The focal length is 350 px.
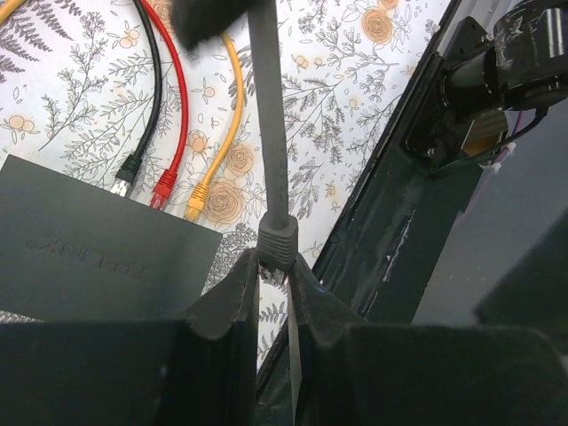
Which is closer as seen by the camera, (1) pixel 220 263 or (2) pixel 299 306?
(2) pixel 299 306

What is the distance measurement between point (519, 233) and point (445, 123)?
0.588 ft

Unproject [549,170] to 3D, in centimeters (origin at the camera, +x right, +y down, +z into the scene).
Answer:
(36.9, -6.1, 46.5)

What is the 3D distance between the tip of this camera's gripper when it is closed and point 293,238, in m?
0.04

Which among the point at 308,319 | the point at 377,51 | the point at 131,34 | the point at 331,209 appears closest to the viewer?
the point at 308,319

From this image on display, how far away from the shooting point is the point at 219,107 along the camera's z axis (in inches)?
12.29

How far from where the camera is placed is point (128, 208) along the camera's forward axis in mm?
258

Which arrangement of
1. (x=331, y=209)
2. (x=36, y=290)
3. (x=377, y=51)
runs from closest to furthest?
(x=36, y=290)
(x=331, y=209)
(x=377, y=51)

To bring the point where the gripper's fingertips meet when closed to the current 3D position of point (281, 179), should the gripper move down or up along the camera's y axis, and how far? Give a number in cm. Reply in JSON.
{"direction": "up", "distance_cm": 2.8}

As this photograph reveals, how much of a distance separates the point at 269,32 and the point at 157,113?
0.786 ft

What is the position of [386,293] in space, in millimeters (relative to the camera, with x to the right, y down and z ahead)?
(115, 81, 364)

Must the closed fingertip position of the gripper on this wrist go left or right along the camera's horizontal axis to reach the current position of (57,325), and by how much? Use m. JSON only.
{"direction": "left", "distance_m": 0.020}

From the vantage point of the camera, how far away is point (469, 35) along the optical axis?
41.6 cm

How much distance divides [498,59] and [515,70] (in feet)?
0.07

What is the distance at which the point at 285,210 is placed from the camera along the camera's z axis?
0.332ft

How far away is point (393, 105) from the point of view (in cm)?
38.0

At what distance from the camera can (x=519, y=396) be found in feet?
0.10

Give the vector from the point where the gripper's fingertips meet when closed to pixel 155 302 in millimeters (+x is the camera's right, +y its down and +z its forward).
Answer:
(-90, 47, 112)

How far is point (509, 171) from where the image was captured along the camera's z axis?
0.44m

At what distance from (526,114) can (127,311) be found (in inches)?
20.61

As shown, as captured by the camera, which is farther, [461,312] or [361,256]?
[461,312]

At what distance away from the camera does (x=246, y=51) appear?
0.32 meters

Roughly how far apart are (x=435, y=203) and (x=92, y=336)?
411 millimetres

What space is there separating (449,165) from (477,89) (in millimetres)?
83

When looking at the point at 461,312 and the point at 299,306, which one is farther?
the point at 461,312

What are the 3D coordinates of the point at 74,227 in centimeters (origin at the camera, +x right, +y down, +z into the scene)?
(-14.4, 0.8, 24.5)

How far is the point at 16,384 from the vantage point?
0.100ft
